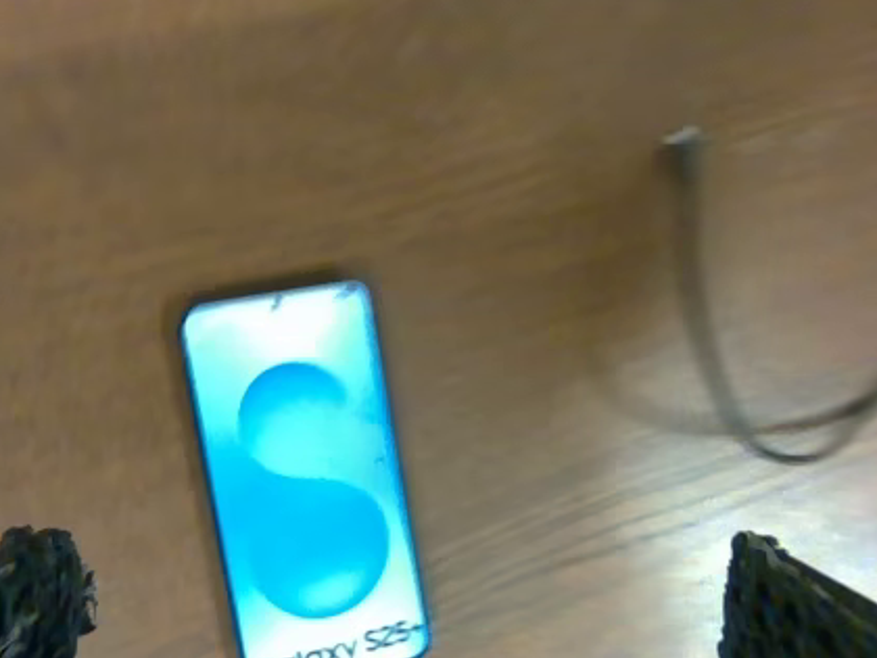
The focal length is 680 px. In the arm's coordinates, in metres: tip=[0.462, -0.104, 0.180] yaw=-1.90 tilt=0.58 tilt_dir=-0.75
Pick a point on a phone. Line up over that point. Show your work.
Phone: pixel (293, 412)
Where the gripper would land: (296, 445)
Gap right in the picture ~ -0.001 m
Gap up in the picture ~ 0.013 m
Picture right, in the arm's axes = (cos(yaw), sin(yaw)) = (cos(-1.90), sin(-1.90)) = (-0.323, -0.946)
Picture up, in the arm's axes = (-sin(yaw), cos(yaw)) = (0.946, -0.323)
Move = gap right * picture right + gap up * picture up = -0.001 * (-0.323, -0.946) + 0.013 * (0.946, -0.323) = (0.013, -0.003) m
Target = tip + move = (0.462, -0.104) + (0.013, -0.003) = (0.475, -0.107) m
Distance to move = sqrt(0.013**2 + (-0.003)**2) = 0.013 m
Lined up before moving (within 0.02 m)? 0.013 < 0.02, so yes
